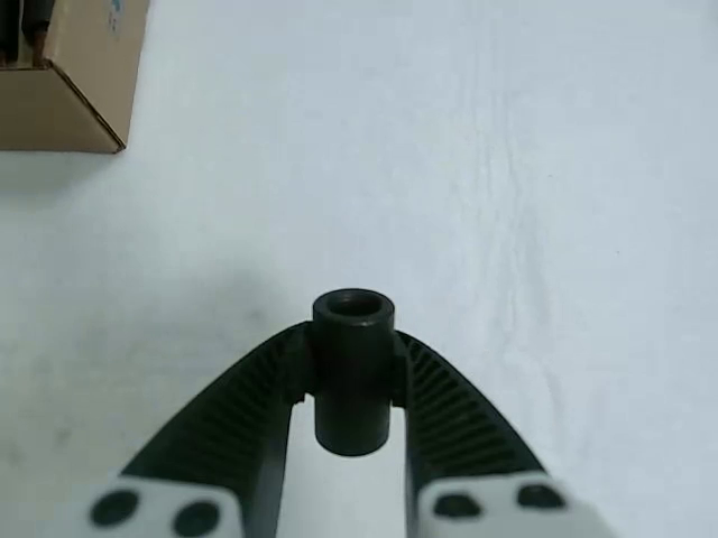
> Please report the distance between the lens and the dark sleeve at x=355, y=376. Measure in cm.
12.3 cm
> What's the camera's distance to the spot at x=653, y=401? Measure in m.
0.177 m
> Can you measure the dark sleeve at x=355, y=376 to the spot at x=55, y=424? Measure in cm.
11.5 cm
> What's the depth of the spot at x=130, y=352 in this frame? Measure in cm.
17.8 cm
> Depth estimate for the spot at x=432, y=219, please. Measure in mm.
196 mm
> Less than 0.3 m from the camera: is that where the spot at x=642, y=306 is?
yes
